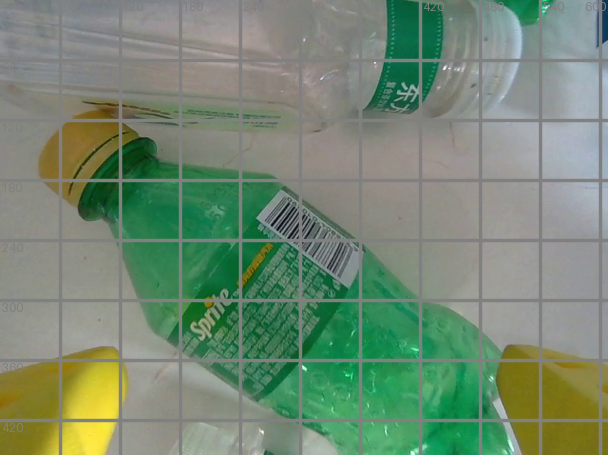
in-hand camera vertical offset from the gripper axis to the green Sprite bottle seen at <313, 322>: Up by 9 millimeters.
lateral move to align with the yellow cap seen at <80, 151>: Left by 66 millimeters.
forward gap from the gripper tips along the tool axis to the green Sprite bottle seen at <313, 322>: 6 millimeters.
